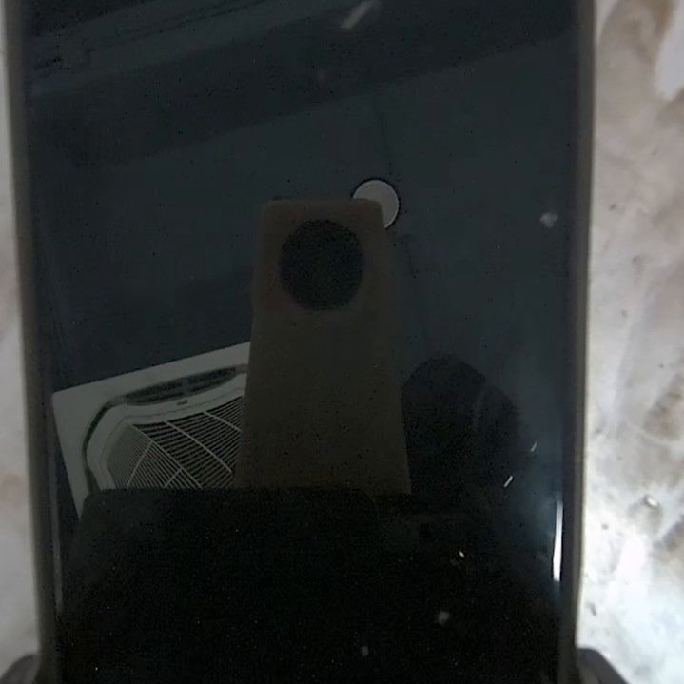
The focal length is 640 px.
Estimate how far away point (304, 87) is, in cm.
8.9
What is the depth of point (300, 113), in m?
0.089
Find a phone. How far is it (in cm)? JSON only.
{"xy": [299, 34], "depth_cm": 8.8}
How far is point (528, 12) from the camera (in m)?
0.089
